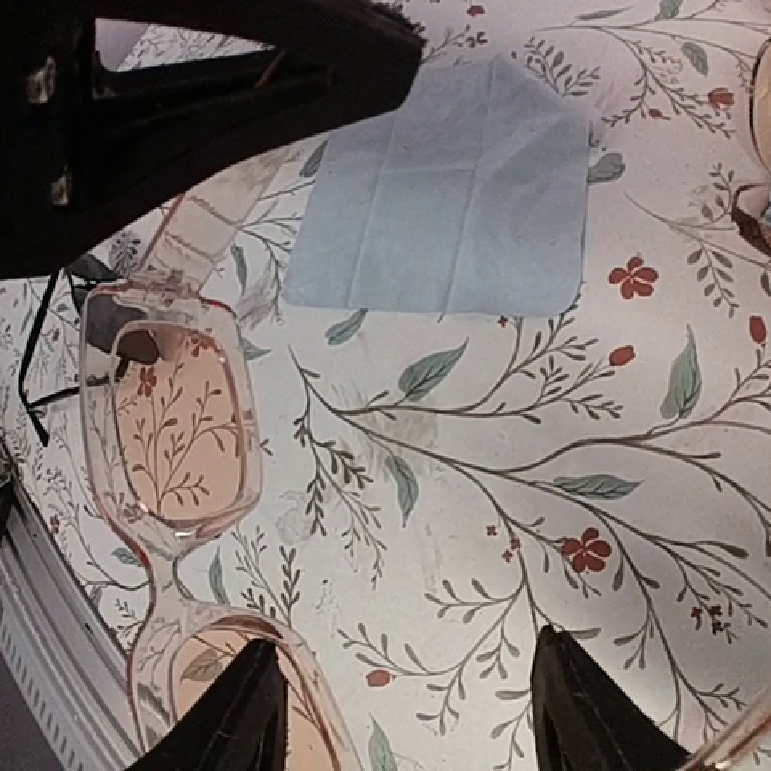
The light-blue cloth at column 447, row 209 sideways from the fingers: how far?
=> right: 0.8 inches
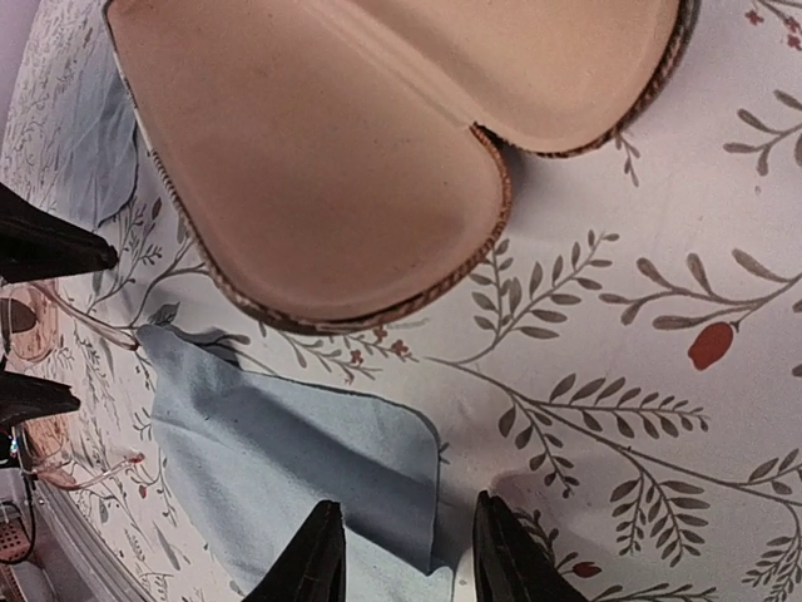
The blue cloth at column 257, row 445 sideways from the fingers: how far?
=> left: 1.9 inches
